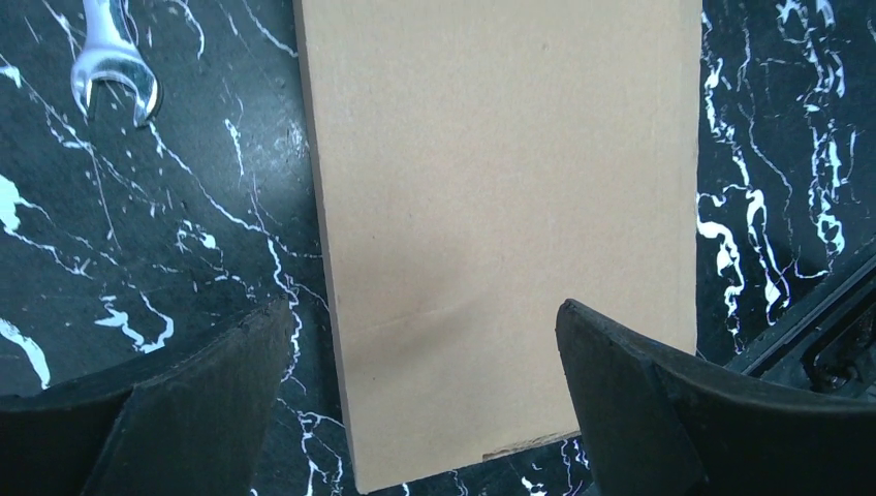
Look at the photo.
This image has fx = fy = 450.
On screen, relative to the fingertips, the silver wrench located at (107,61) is higher.
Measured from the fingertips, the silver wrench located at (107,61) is 0.182 metres away.
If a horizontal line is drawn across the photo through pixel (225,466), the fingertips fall above it.
